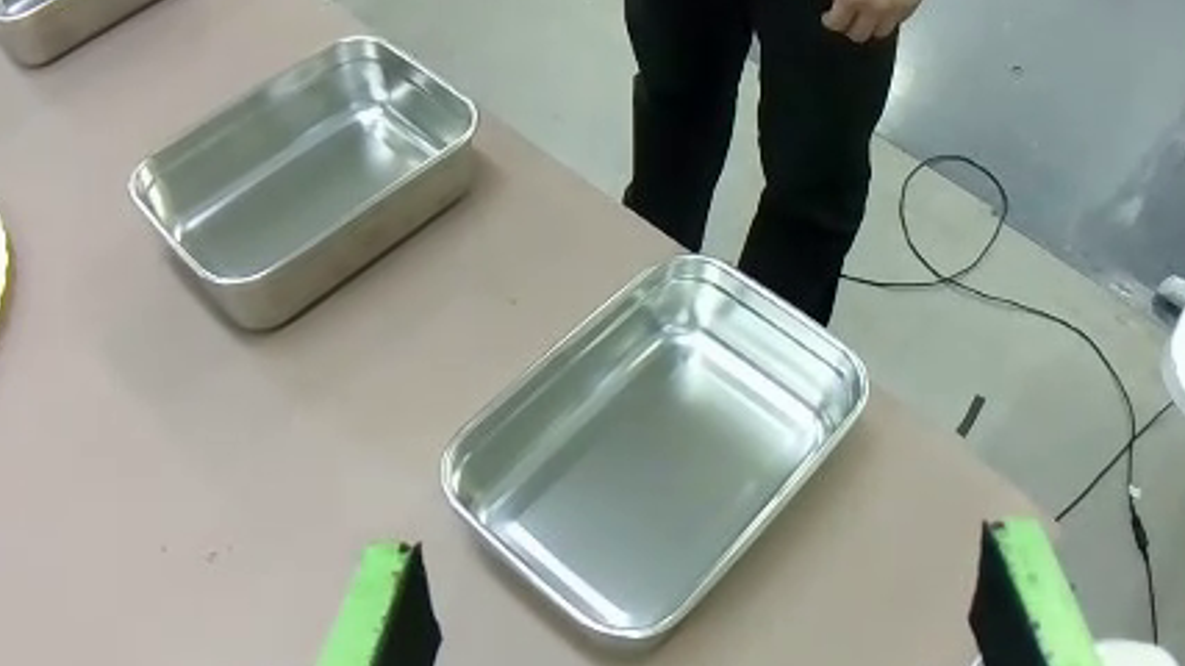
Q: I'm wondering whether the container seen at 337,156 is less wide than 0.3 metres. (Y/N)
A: Y
